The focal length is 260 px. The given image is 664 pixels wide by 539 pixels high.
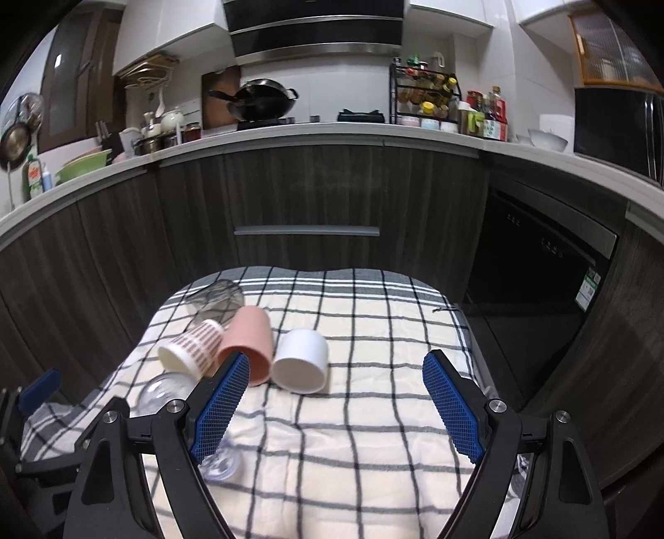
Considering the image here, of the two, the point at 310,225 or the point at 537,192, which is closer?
the point at 537,192

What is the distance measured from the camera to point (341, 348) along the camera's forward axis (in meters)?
0.38

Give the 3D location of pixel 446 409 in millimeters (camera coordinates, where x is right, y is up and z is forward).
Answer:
(42, -48, 83)

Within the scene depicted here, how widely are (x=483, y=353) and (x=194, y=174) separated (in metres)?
1.35

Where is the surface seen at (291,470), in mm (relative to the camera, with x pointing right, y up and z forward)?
(-47, -197, 215)

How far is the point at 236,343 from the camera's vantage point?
284 mm

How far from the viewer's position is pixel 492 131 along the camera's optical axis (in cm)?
71.6

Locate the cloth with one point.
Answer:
(353,435)

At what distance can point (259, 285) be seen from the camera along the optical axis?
0.53m

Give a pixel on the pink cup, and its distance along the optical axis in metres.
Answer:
(249, 344), 0.288 metres

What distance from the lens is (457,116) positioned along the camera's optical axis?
0.95 metres

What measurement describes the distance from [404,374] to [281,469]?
20.4 centimetres

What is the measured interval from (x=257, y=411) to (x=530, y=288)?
0.72 meters

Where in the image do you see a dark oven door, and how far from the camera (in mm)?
(540, 270), 519 mm

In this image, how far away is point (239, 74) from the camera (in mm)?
1043

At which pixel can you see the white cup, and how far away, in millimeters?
(301, 361), 276 millimeters

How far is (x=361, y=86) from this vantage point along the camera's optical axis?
1092mm

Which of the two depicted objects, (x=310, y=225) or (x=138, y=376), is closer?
(x=138, y=376)

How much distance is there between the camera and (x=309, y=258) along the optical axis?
104.7 cm

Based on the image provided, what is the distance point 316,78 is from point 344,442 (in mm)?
1570

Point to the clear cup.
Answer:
(166, 394)

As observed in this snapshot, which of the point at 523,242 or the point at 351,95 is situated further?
the point at 351,95
